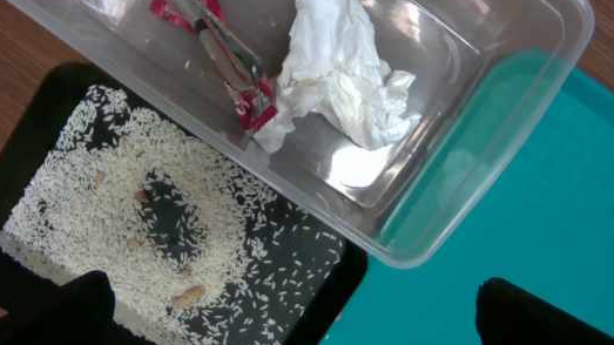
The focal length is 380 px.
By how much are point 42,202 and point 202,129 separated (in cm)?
19.3

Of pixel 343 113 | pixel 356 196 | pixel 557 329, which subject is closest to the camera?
pixel 557 329

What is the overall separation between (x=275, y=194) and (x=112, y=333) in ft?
0.595

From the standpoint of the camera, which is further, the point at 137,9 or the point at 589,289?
the point at 589,289

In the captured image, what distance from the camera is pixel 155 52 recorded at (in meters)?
0.292

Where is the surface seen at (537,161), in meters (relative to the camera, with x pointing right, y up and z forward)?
(0.193, 0.010, 0.322)

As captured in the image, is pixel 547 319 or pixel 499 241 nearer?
pixel 547 319

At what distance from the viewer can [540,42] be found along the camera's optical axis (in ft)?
0.792

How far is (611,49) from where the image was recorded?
1.045 ft

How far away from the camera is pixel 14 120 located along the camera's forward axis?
0.979 feet

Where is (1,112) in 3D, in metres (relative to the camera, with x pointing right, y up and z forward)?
(-0.247, 0.049, 0.297)

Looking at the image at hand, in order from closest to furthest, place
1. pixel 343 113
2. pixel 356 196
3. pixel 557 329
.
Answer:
pixel 557 329, pixel 343 113, pixel 356 196

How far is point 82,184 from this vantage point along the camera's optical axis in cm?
30.4

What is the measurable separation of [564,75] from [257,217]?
0.753 ft

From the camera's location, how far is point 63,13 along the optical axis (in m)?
0.265

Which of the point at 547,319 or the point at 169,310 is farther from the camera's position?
the point at 169,310

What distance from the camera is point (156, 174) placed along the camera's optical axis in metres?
0.307

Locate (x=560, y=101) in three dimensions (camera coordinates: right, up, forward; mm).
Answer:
(210, 59, 317)

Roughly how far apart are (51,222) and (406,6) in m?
0.336

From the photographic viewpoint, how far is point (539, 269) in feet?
1.094

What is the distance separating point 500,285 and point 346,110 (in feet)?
0.651

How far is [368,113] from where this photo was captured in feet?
0.900

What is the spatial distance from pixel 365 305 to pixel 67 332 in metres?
0.282
